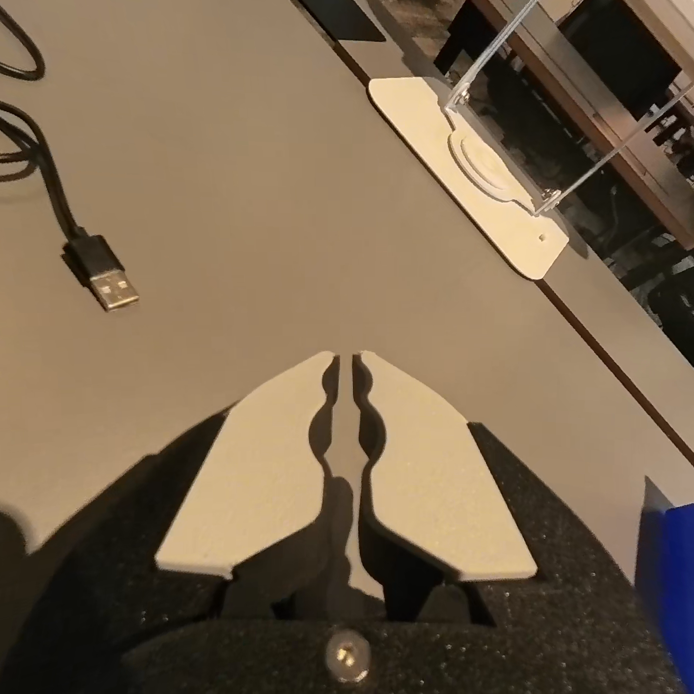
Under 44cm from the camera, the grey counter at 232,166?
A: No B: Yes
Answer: B
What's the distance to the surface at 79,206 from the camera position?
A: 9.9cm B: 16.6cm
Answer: B
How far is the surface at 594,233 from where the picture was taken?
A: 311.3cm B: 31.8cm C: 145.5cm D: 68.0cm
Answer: C
